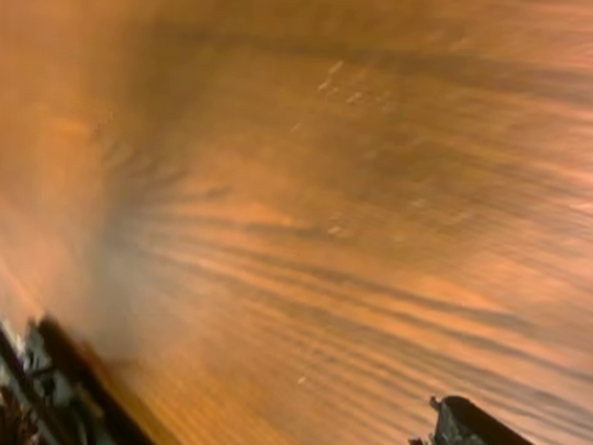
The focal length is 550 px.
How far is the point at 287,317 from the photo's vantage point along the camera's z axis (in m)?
0.299

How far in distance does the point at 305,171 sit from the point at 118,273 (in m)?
0.212

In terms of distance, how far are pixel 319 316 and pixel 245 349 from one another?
0.064 meters

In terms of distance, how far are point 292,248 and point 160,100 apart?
16.1cm

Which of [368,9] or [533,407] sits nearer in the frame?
[533,407]

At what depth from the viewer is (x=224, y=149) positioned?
0.332 meters

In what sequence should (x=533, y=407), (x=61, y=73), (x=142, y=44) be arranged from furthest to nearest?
(x=61, y=73)
(x=142, y=44)
(x=533, y=407)

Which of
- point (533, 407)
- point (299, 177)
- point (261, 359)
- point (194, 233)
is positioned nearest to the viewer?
point (533, 407)

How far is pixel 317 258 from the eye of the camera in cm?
28.4

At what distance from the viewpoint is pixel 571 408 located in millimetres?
204

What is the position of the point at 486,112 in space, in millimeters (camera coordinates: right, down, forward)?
(74, -43, 223)

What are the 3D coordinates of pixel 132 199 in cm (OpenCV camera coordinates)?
(-12.6, -1.8, 40.9)

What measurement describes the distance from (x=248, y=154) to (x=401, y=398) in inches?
6.13

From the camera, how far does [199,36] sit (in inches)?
13.69

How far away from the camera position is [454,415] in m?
0.090

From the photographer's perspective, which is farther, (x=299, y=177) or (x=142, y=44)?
(x=142, y=44)

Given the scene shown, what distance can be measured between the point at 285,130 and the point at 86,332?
28.9 centimetres

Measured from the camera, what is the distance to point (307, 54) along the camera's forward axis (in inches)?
11.25

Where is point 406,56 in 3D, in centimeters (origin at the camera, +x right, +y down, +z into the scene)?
(4.8, -7.3, 24.6)

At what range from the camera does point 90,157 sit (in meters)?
0.457

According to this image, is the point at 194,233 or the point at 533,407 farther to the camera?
the point at 194,233

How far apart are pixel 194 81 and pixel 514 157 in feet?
0.700

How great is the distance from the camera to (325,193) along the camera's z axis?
279 millimetres
